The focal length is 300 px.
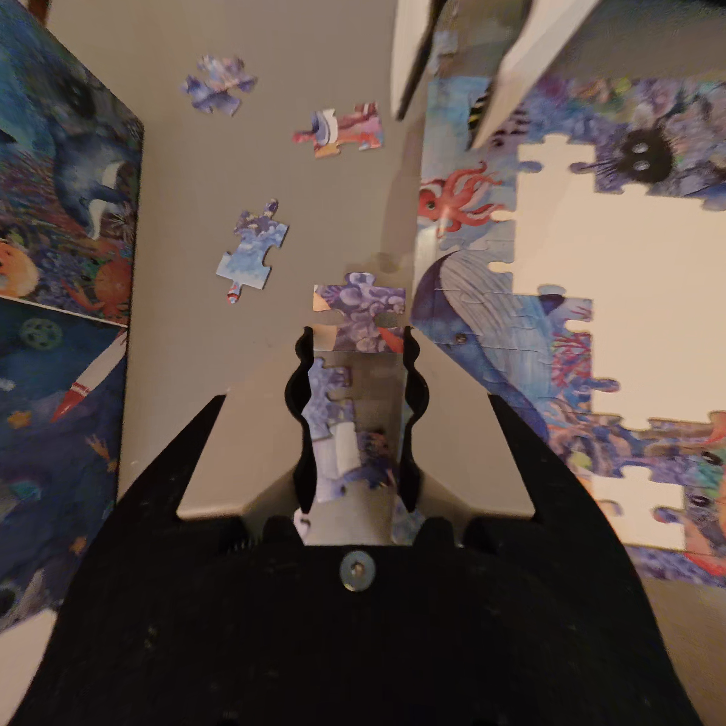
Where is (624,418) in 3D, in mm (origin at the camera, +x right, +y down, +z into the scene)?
(149, 32, 174)

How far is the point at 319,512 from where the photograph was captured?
0.18m

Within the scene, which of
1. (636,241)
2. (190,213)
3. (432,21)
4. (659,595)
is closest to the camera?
(432,21)

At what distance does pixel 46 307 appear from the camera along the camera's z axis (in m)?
0.16

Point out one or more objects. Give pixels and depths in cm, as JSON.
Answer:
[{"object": "grey table", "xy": [243, 165], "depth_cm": 21.1}]

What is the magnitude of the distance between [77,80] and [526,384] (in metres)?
0.32

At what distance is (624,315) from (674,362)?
1.47 inches

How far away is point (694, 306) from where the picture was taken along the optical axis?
17.8 centimetres

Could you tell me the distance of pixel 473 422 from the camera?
8.4 cm

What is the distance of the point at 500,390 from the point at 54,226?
0.26m

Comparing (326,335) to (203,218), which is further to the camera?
(203,218)

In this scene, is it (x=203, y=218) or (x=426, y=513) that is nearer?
(x=426, y=513)

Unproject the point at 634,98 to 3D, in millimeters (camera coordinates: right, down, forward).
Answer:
(176, -172, 197)

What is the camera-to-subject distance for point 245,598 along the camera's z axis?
0.05 metres

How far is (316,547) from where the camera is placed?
2.09 inches

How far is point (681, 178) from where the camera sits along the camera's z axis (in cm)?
18.8

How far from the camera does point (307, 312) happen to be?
194mm

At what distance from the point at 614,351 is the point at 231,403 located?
0.678 ft
